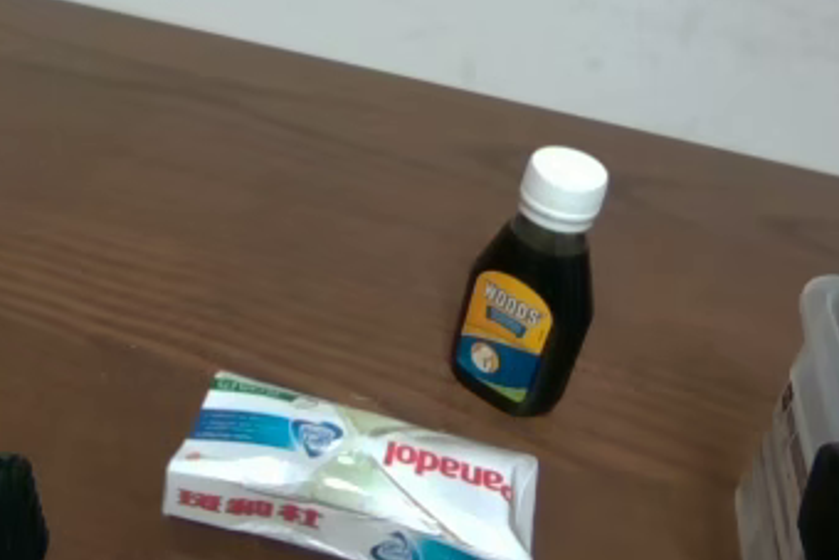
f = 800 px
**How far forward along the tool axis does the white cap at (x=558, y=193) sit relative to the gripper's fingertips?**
7.6 inches

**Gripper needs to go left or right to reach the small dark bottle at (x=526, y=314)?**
right

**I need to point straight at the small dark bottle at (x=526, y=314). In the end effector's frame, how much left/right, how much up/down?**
1.9 inches to the right and 4.1 inches down

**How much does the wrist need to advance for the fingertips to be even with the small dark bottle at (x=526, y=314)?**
7.6 inches

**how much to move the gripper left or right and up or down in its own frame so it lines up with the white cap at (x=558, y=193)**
2.2 inches to the right and 2.0 inches down

